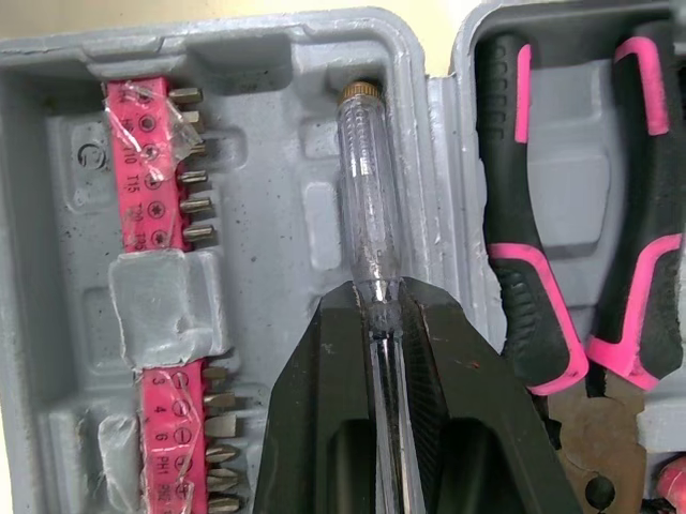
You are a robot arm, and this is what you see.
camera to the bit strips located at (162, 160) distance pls 4.5 inches.
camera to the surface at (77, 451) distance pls 4.7 inches.
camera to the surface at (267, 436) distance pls 2.3 inches.
